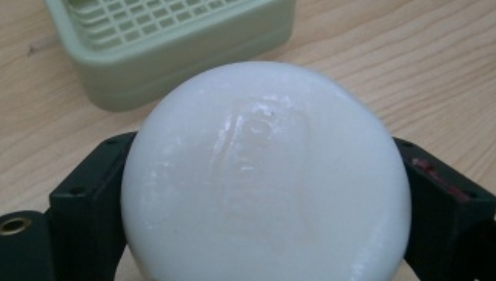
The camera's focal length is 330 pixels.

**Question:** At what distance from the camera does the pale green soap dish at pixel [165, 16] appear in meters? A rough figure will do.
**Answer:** about 0.17 m

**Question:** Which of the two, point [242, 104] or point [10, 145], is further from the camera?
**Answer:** point [10, 145]

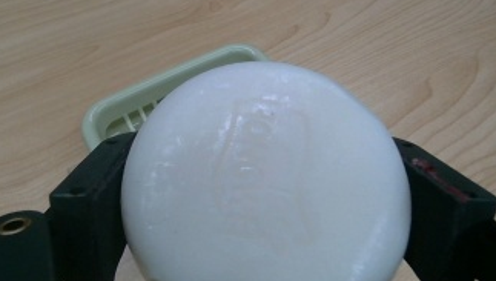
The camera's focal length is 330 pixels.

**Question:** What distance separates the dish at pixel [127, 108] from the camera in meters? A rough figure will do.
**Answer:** about 0.20 m

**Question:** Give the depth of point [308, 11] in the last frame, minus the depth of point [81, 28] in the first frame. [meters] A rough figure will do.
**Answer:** 0.13 m

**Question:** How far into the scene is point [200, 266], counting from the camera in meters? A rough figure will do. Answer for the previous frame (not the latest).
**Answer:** about 0.07 m

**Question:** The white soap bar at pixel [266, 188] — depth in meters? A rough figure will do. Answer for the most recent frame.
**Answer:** about 0.07 m

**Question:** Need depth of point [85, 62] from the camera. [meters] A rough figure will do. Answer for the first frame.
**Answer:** about 0.14 m

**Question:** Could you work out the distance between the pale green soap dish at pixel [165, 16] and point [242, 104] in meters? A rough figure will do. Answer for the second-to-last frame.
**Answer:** about 0.12 m

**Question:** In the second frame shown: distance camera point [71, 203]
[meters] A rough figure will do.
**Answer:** about 0.06 m

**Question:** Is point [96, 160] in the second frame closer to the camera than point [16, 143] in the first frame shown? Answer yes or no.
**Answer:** yes

